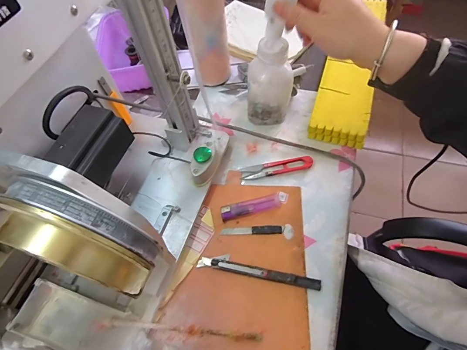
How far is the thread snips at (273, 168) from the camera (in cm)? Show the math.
Edges: (242, 174), (313, 161)
Physical size parallel to the image plane ~ 10.2 cm
Size in the image = sqrt((313 - 242)**2 + (174 - 161)**2) = 72 px
Focal length ~ 290 px
Depth = focal length * physical size / size in the image = 290 * 10.2 / 72 = 41.1 cm
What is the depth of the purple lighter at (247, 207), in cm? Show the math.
Edges: (221, 215), (279, 198)
Physical size parallel to the image plane ~ 7.9 cm
Size in the image = sqrt((279 - 221)**2 + (215 - 198)**2) = 60 px
Depth = focal length * physical size / size in the image = 290 * 7.9 / 60 = 38.2 cm
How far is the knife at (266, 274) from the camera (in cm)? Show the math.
Edges: (198, 261), (321, 284)
Physical size parallel to the image plane ~ 14.6 cm
Size in the image = sqrt((321 - 198)**2 + (284 - 261)**2) = 125 px
Depth = focal length * physical size / size in the image = 290 * 14.6 / 125 = 33.9 cm
